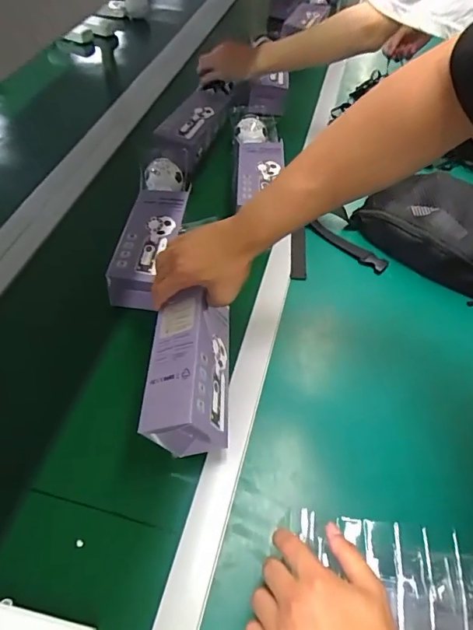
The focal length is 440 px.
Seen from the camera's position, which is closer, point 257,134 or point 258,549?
point 258,549

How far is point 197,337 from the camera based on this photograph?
1.597 ft

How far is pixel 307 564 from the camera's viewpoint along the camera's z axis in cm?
34.2

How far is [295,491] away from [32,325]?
0.418 m

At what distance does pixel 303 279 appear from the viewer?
0.664 metres

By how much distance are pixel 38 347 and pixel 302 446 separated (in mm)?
385

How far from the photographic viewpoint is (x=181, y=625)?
40.8 centimetres

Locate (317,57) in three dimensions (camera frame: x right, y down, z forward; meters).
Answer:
(0.138, -0.440, 0.746)

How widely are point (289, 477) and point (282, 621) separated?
18.3 centimetres

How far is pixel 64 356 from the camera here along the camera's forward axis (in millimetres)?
624

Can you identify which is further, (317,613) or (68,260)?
(68,260)

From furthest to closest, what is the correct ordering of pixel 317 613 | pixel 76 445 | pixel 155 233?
pixel 155 233 → pixel 76 445 → pixel 317 613

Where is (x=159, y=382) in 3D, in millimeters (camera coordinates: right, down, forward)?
(-82, 72, 468)

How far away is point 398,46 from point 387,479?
920mm

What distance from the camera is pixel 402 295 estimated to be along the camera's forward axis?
2.194 ft

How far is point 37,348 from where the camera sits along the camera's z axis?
24.08 inches

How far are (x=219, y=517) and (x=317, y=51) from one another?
72.7cm

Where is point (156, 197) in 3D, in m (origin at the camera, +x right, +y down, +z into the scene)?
(-0.122, -0.180, 0.670)

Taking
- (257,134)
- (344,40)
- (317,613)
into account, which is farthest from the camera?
(257,134)

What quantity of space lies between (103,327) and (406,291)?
1.513 ft

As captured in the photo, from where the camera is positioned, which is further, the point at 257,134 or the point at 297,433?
the point at 257,134

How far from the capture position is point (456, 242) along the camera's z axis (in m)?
0.655

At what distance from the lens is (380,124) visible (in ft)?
1.231
